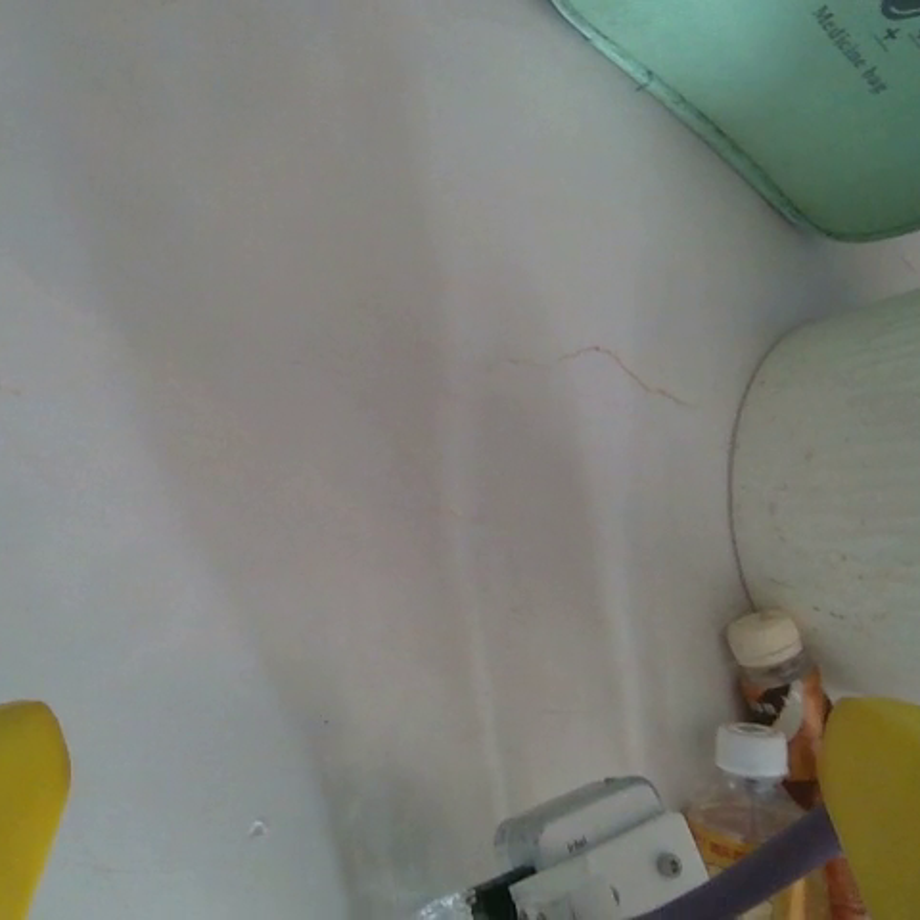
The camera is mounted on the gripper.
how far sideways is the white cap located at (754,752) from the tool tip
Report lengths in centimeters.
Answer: right 14.4
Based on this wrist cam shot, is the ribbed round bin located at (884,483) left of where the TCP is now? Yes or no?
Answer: No.
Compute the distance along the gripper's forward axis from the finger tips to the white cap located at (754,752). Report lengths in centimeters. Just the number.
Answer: 17.8
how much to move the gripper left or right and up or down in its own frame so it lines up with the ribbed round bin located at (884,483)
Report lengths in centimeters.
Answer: right 19.2 / down 7.7
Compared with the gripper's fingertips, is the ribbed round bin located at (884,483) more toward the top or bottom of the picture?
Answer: Top.
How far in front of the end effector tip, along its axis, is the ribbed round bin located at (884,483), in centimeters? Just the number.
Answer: 21.7
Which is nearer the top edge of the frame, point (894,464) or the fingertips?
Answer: Point (894,464).
